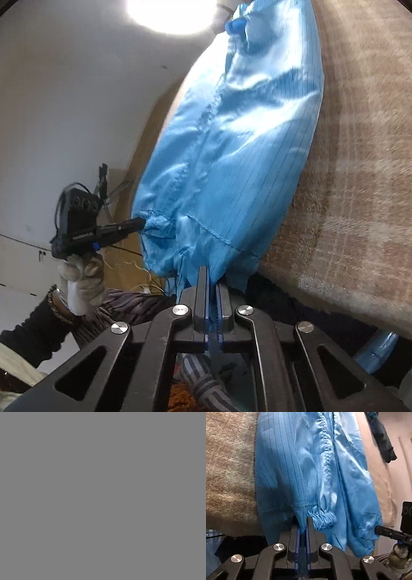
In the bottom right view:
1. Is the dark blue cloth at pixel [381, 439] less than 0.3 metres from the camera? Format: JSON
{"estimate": false}
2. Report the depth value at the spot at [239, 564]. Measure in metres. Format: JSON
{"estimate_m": 0.063}
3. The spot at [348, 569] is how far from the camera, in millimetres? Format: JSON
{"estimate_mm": 63}
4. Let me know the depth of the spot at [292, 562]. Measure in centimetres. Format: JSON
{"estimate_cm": 7.4}
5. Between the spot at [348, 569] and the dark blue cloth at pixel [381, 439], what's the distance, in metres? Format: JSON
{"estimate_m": 0.777}
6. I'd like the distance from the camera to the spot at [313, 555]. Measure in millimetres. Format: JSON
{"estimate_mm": 79}
